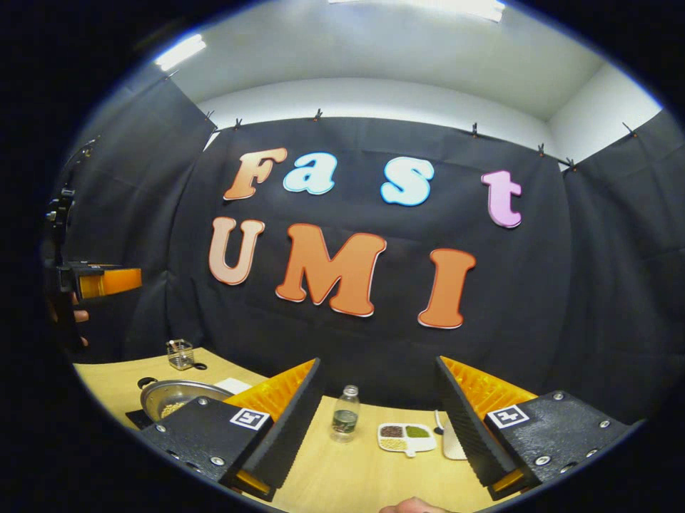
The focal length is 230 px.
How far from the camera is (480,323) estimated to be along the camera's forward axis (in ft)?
2.137

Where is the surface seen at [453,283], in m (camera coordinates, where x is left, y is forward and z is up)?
(-0.370, 0.699, -0.105)

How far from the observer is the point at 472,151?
767 millimetres

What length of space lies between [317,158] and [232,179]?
404 millimetres

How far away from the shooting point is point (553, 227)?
0.633 metres

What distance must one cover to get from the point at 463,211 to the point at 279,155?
0.800 m

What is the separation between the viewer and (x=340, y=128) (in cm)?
90.0

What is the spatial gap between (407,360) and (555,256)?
29.21 inches

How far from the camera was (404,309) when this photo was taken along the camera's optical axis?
0.726m

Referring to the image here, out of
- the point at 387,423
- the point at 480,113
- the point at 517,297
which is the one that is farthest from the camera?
the point at 480,113

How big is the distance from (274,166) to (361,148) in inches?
14.75

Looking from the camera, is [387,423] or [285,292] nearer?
[387,423]

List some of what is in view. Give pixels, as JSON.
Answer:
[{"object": "clear bottle", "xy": [345, 415]}, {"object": "wire holder", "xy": [180, 353]}, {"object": "white divided dish", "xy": [406, 437]}, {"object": "wooden desk", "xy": [354, 471]}]

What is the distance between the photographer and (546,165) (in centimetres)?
67.8

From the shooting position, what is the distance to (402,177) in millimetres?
792

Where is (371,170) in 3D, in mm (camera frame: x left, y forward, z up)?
(-102, 821, 375)

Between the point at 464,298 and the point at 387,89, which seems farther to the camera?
the point at 387,89

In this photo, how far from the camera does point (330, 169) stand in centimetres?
86.0
